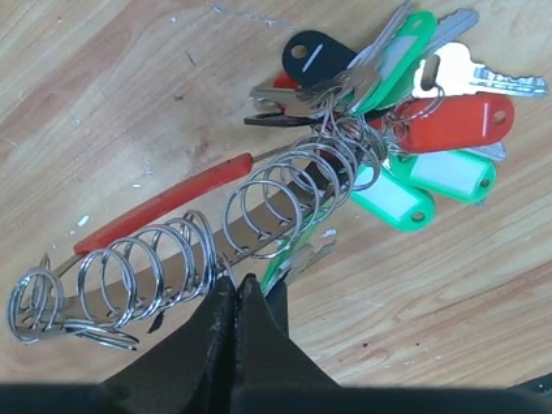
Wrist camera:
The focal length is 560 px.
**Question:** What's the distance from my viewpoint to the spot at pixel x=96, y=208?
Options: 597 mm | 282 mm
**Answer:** 282 mm

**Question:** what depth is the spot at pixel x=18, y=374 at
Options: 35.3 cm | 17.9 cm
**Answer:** 35.3 cm

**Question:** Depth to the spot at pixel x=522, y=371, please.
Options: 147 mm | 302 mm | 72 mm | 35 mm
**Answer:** 302 mm

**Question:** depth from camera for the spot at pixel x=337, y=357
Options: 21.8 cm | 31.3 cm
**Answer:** 31.3 cm

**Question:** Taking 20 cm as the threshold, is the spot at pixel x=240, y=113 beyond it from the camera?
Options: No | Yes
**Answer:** Yes

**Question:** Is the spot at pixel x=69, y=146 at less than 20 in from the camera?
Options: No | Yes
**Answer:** Yes

